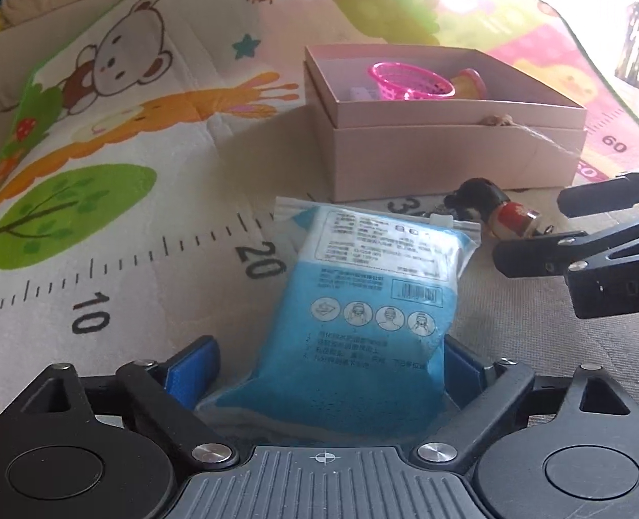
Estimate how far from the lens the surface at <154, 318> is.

17.9 cm

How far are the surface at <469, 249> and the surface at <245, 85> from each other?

43.3 cm

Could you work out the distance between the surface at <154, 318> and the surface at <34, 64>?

121.6 cm

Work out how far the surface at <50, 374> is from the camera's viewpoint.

7.9 cm

